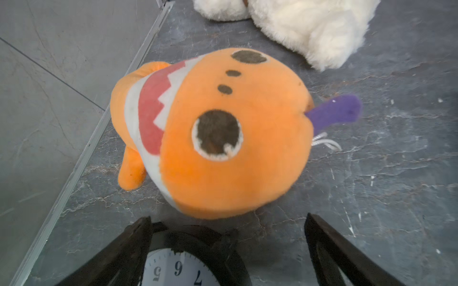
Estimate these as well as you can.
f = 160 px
The gap from the gripper tips to the white clock dial near (178, 270) is around 4.3 cm.
